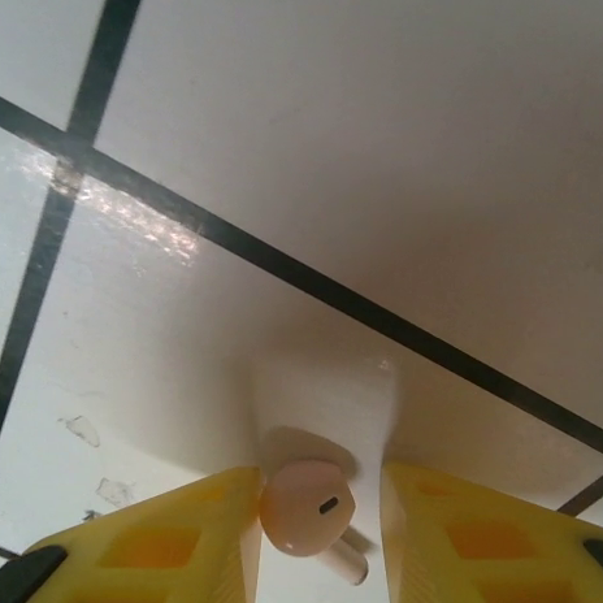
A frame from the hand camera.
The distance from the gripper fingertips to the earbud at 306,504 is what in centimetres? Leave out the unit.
0.8
